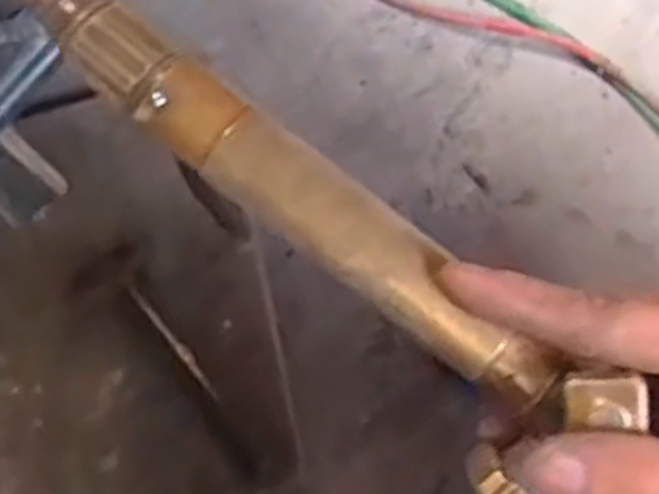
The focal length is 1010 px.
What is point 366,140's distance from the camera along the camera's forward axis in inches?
39.15

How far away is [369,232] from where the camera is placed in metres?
0.31

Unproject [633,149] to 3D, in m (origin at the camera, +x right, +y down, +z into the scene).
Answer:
(0.297, -0.094, 0.957)

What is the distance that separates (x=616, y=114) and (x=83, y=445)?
1.883 ft

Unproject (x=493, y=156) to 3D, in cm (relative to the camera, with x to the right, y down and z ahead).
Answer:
(15.9, -8.8, 96.8)

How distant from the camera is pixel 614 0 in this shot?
1.02 meters

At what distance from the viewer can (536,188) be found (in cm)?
95.1

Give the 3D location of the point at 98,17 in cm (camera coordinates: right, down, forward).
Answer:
(-6.7, -6.8, 30.6)

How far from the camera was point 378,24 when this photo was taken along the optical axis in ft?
3.41

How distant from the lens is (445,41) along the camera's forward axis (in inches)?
40.95

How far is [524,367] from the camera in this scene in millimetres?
308

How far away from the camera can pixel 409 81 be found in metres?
1.02

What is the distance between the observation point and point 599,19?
1016 mm
